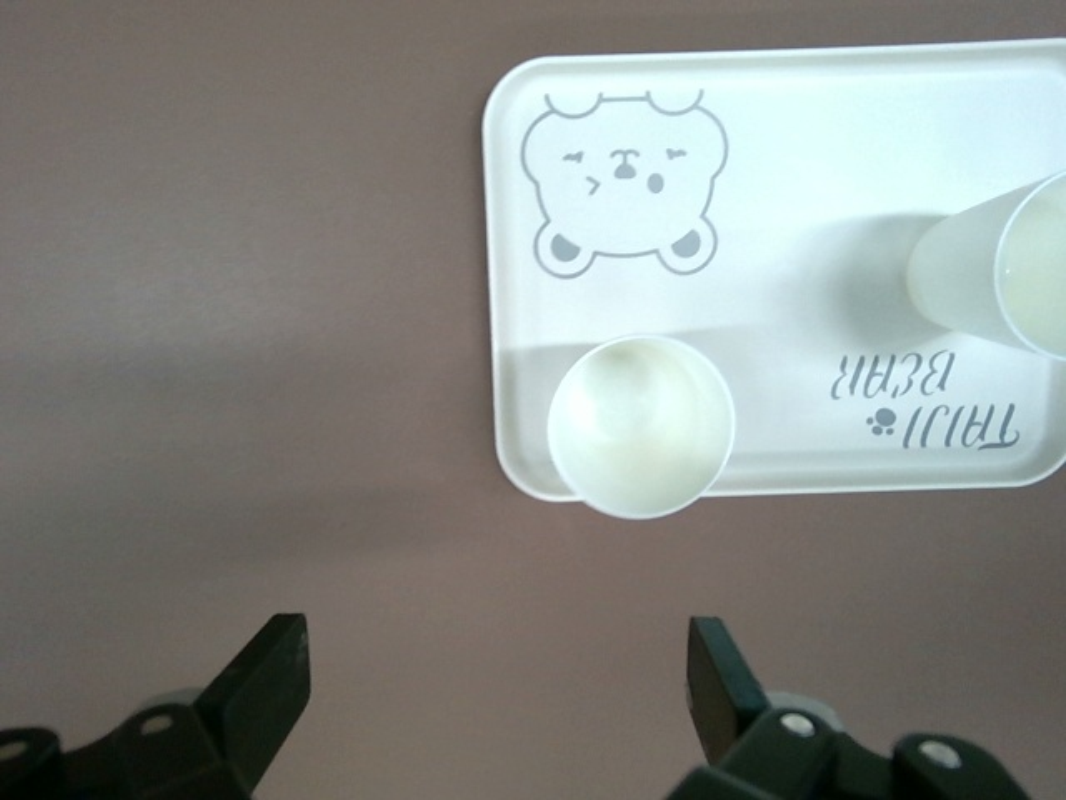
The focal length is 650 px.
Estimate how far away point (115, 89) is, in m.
0.322
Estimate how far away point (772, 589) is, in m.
0.366
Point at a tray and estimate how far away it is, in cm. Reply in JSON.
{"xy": [735, 204], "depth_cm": 32.8}
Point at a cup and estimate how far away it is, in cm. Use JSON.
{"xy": [642, 417], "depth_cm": 34.7}
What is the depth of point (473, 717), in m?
0.381
